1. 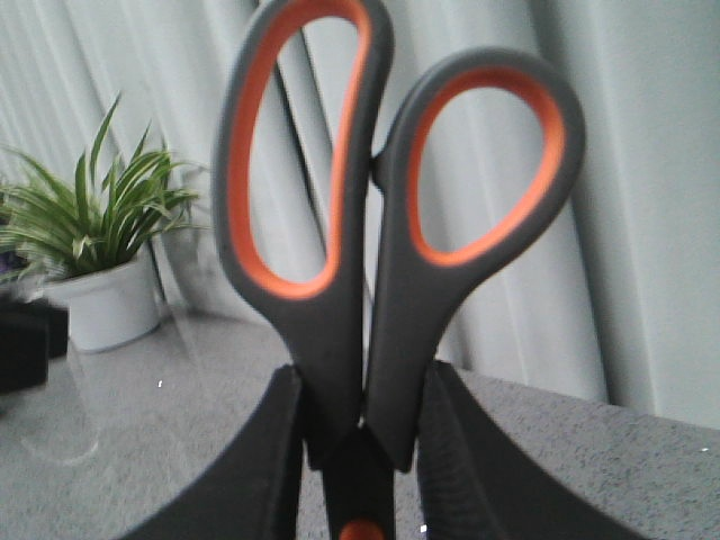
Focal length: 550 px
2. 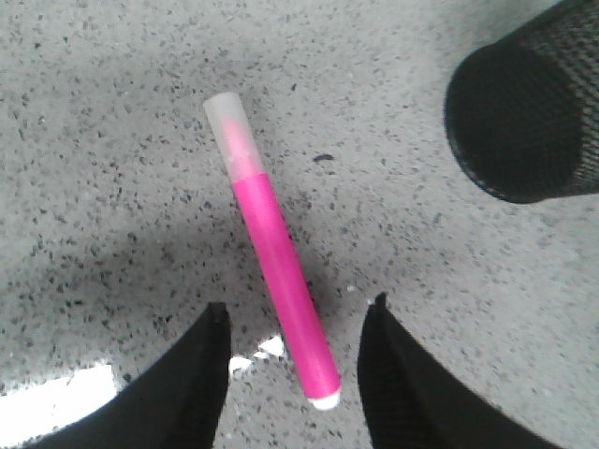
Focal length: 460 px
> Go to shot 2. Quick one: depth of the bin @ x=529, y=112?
18.2 centimeters
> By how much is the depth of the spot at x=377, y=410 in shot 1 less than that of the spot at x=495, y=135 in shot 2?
9.1 centimeters
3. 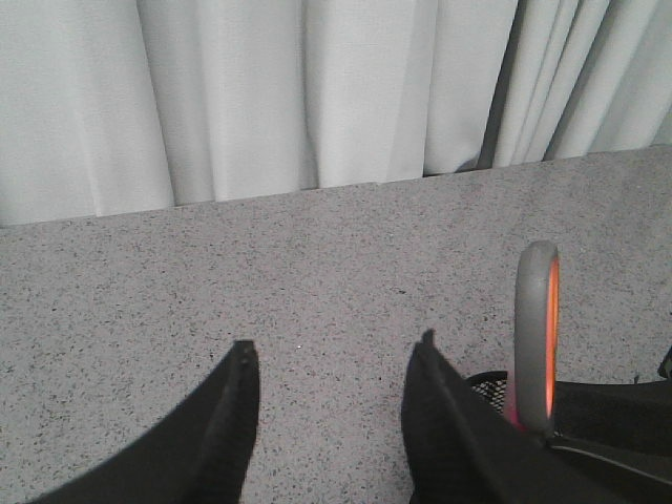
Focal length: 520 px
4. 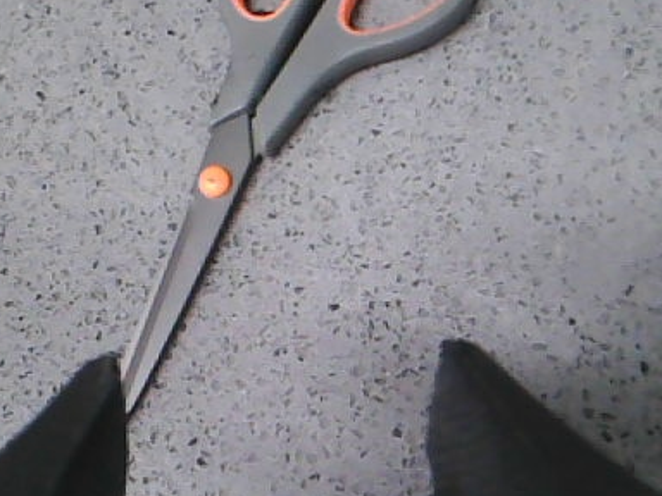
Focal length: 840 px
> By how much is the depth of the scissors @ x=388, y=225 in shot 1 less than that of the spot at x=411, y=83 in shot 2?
10.8 centimeters
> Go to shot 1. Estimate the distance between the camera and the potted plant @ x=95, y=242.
86.9 centimeters
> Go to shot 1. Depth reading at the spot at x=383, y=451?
11.3 centimeters
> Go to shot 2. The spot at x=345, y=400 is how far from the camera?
20.1 centimeters
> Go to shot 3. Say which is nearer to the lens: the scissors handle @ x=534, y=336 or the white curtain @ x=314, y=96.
The scissors handle
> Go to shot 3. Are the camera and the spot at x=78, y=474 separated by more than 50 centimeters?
Nope
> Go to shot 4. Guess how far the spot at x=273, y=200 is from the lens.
26.3 centimeters
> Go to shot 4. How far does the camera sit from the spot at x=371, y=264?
25.3 centimeters
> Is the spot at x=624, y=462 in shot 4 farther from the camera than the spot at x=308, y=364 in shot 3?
Nope
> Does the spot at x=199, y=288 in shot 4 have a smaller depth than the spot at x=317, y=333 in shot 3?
Yep
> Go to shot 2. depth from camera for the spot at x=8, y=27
17.7 centimeters
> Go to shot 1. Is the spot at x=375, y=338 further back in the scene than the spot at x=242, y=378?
Nope
